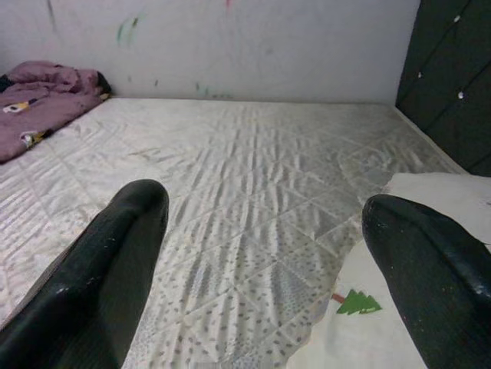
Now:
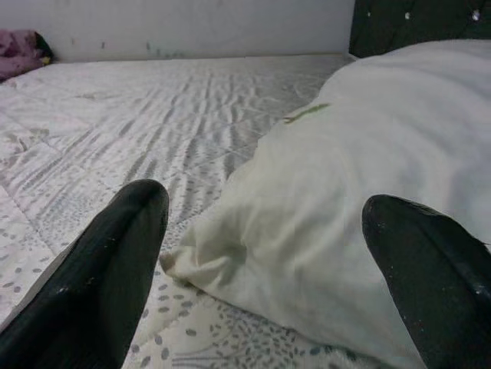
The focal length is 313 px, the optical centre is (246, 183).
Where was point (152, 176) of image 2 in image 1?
[207, 289]
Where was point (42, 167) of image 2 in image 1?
hidden
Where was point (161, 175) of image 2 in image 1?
[215, 289]
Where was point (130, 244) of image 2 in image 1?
on the gripper
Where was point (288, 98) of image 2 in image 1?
[332, 176]
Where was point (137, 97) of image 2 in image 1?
[189, 161]
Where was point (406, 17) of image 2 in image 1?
[460, 96]
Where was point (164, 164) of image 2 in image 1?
[217, 272]
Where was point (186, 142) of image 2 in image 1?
[236, 240]
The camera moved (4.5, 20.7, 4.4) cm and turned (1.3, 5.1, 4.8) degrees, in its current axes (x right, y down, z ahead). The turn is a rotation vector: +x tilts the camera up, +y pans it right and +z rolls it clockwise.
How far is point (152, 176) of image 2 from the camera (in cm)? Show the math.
Same point in image 1: (207, 289)
Lens distortion: small
Corrected for the turn = (207, 289) rotated by (-1.3, -5.1, -4.8) degrees = (187, 303)
Parallax in y = 303 - 176 = 127 px
Pixels from centre = 303 - 183 = 120 px
Depth = (focal length * move down - pixels from centre * move ahead) / parallax = (313 * 20.7 - 120 * 4.4) / 127 = (6479.1 - 528) / 127 = 5951.1 / 127 = 46.9 cm
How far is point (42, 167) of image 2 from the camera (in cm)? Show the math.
Same point in image 1: hidden, so can't triangulate
Estimated depth: about 49.9 cm
